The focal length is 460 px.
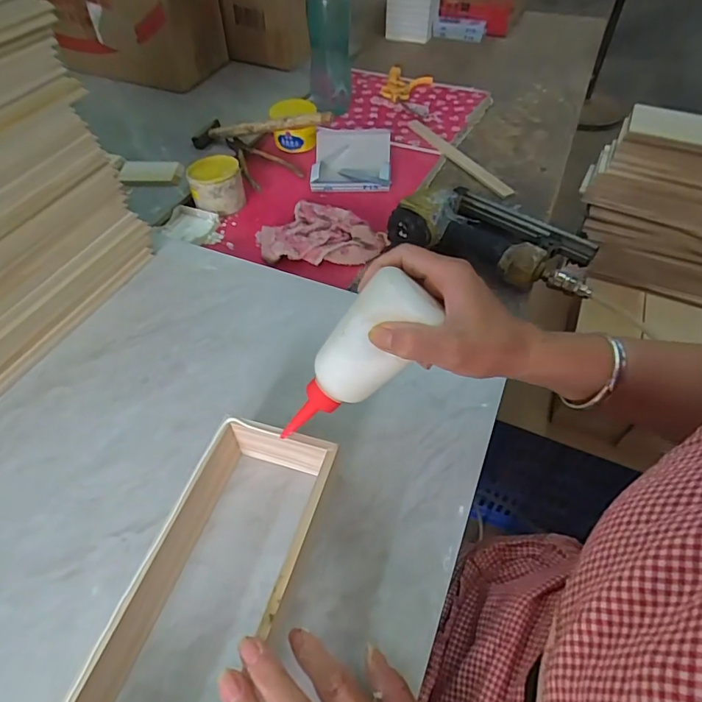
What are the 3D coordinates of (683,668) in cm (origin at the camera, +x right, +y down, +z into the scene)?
(10.0, 9.5, 14.0)

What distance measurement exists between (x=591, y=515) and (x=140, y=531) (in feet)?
2.712

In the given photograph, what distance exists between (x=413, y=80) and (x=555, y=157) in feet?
1.260

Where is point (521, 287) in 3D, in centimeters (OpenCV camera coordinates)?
(20.9, -7.8, 57.0)

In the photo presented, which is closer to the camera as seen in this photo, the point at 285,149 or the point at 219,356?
the point at 219,356

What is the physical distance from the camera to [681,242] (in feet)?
2.656

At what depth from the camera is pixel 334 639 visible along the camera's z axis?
1.115 feet

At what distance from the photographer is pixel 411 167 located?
2.562 feet

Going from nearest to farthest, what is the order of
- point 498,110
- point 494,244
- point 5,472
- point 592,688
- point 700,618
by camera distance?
point 700,618
point 592,688
point 5,472
point 494,244
point 498,110

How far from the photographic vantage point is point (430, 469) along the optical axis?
16.63 inches

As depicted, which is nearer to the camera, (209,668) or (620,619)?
(620,619)

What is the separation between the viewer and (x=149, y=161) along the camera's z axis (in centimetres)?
78.6

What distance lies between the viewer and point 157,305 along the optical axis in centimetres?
55.8

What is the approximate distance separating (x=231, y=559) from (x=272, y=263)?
376 millimetres

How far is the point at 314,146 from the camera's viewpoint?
815 mm

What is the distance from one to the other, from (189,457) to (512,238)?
47.3cm

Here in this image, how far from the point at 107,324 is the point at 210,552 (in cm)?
30.8

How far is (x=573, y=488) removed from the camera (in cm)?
83.3

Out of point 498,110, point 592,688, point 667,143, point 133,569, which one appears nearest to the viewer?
point 592,688

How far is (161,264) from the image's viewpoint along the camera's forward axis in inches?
23.87

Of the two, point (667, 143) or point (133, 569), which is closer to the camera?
point (133, 569)

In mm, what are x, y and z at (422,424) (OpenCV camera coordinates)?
(69, 72, 451)

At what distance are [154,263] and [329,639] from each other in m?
0.488
